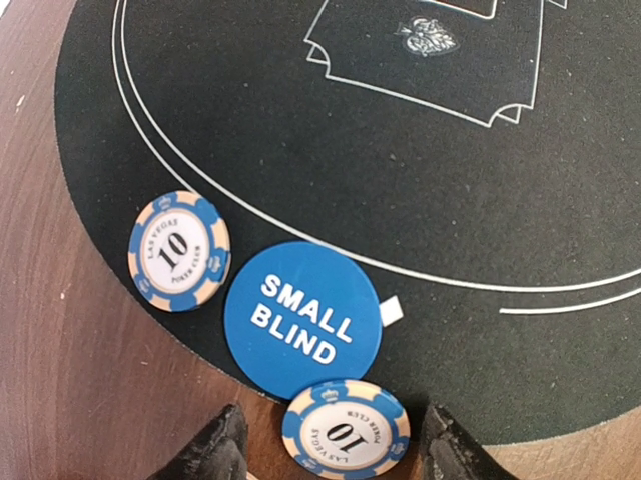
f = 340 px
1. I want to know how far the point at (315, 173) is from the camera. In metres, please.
It's about 0.105 metres away.
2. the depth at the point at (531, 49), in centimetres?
About 9.8 centimetres.
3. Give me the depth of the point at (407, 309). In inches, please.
The point at (407, 309) sits about 3.9 inches away.
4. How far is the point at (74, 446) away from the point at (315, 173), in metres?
Somewhere around 0.173 metres.
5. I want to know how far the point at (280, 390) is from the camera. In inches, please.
Somewhere near 3.9 inches.
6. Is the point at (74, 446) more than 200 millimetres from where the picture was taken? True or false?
false
